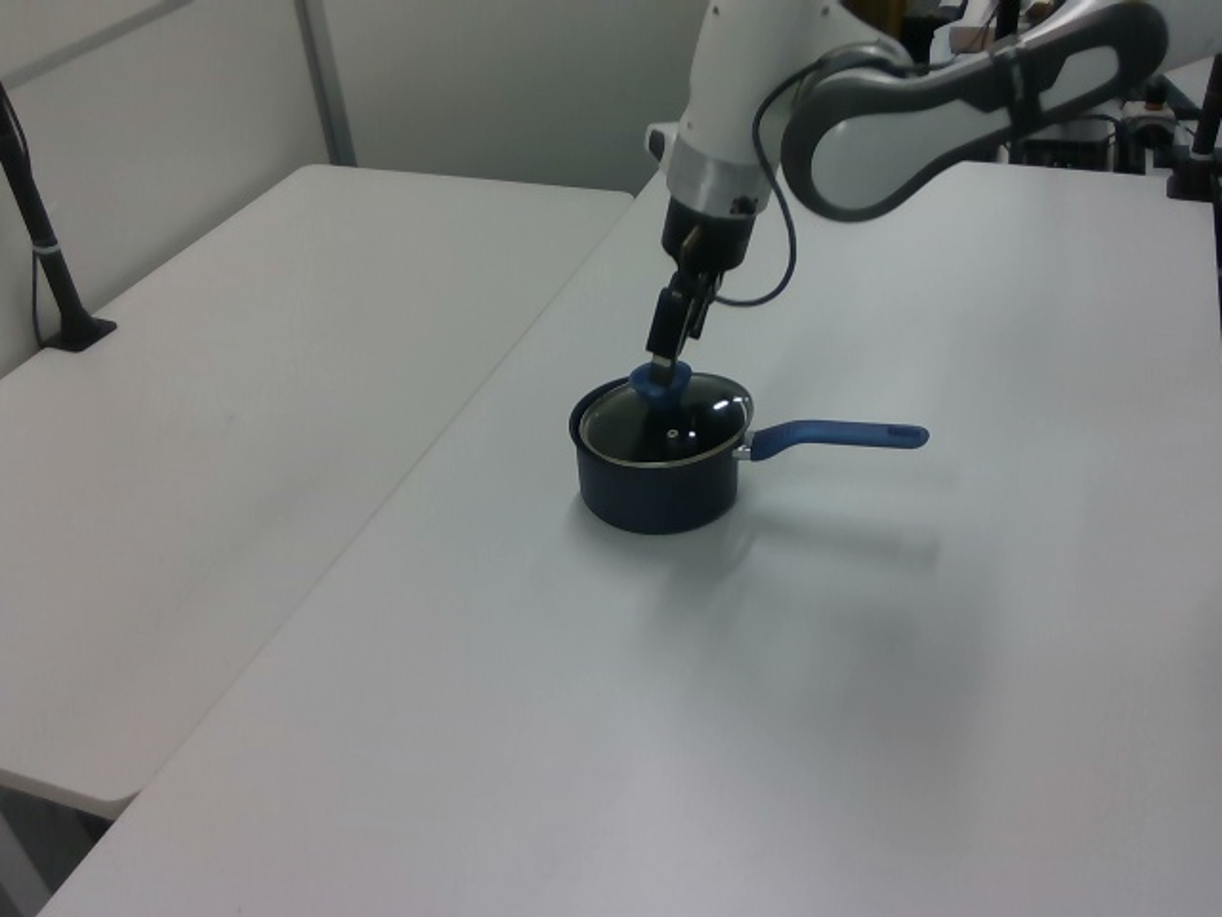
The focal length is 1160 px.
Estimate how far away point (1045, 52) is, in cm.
76.4
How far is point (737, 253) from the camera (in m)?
0.975
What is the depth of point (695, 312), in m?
1.002
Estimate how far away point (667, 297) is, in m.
0.963
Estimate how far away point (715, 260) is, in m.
0.968
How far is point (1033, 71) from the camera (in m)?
0.769
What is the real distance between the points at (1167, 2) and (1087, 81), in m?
0.068
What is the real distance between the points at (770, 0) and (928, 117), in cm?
14.7
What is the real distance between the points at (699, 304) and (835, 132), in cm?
23.9
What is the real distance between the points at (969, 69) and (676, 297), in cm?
29.0
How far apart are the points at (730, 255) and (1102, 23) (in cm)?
32.7
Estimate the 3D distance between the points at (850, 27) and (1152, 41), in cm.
20.8
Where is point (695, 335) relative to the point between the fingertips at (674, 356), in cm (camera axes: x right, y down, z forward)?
2.2, -2.3, 3.1
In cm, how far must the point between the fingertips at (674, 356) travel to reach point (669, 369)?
5.3
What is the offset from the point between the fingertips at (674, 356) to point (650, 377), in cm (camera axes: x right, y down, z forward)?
-2.4, 2.3, -4.6
